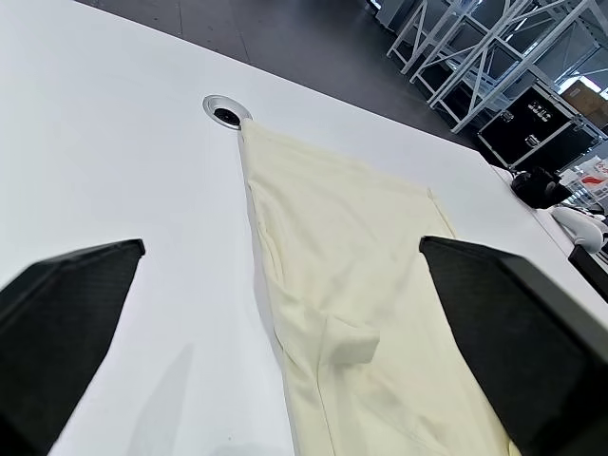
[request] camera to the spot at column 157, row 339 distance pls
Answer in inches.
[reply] About 6.9 in.
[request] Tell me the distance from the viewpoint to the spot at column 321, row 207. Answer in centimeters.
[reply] Its depth is about 32.6 cm.
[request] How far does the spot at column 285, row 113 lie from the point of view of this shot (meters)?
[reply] Roughly 0.414 m.
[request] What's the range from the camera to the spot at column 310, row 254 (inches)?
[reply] The spot at column 310, row 254 sits about 10.7 in away.
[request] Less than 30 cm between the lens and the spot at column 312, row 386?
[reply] yes
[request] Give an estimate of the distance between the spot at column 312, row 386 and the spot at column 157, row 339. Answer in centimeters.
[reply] That's roughly 10.5 cm.
